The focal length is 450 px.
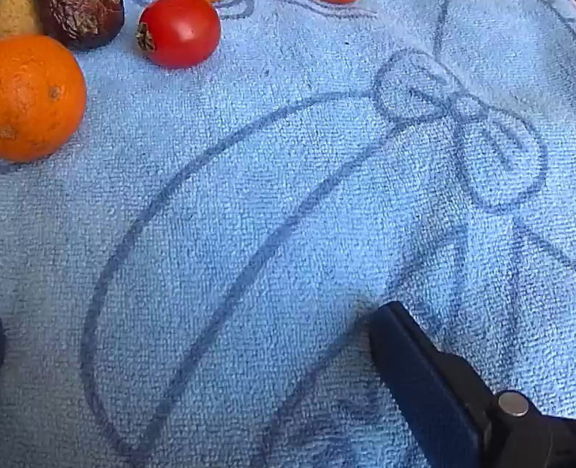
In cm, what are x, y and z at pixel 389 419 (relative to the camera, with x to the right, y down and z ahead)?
(2.7, 4.7, 10.6)

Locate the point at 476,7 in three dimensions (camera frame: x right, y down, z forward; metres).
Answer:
(0.098, -0.104, 0.187)

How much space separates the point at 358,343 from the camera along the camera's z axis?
0.376ft

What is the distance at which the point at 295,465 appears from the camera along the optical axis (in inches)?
3.83

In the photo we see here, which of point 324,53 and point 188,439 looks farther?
point 324,53

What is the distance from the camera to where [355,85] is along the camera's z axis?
15.8 cm

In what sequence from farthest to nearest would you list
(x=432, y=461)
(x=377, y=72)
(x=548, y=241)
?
(x=377, y=72), (x=548, y=241), (x=432, y=461)

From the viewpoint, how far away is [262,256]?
12.2 centimetres

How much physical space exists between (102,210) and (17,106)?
39mm

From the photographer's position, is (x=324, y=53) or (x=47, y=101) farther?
(x=324, y=53)

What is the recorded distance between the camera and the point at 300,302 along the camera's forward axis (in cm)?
11.8

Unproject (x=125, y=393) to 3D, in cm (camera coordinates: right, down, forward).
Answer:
(-3.7, 3.9, 9.9)

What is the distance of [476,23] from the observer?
18.2cm

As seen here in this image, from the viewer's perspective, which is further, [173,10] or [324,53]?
[324,53]

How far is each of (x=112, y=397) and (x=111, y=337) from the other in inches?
0.62

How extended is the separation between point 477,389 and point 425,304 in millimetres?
42

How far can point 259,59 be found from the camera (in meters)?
0.159

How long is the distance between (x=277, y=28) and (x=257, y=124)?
5.6cm

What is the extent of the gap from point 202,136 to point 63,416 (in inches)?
3.64

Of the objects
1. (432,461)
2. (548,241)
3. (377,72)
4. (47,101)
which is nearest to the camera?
(432,461)

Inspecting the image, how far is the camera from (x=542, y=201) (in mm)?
137

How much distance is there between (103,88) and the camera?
0.142 m
